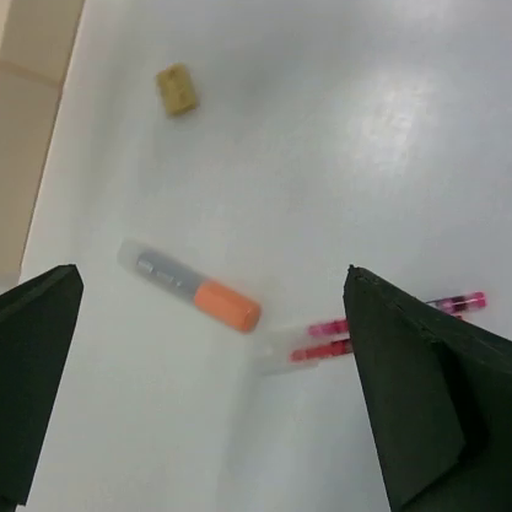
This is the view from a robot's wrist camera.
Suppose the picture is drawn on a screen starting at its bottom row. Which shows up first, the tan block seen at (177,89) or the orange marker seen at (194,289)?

The orange marker.

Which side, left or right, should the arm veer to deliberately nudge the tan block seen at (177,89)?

Left.

